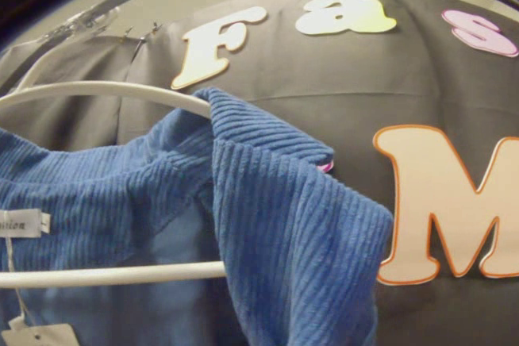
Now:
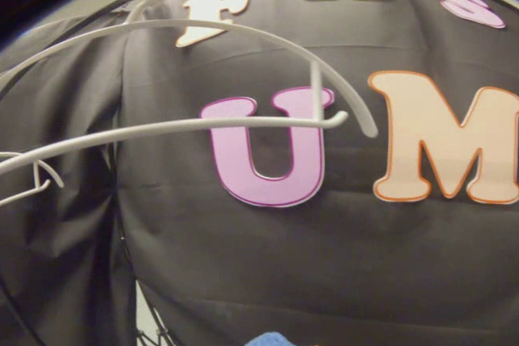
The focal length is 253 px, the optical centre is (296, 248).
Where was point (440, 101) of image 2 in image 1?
[454, 161]
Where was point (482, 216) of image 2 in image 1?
[495, 290]
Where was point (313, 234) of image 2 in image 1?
hidden
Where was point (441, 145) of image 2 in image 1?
[454, 217]
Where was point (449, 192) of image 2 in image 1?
[460, 270]
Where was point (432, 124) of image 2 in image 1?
[444, 192]
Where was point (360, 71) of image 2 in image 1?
[365, 125]
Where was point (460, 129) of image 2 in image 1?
[476, 196]
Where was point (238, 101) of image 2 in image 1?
hidden
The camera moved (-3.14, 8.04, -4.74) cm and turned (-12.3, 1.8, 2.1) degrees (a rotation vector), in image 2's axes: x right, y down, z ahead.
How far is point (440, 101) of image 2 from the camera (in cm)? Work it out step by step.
In image 1: (454, 161)
Lens distortion: too large to triangulate
Depth by eye ≈ 34.9 cm
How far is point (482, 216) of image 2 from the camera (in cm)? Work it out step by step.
In image 1: (495, 290)
Lens distortion: too large to triangulate
Depth by eye ≈ 43.8 cm
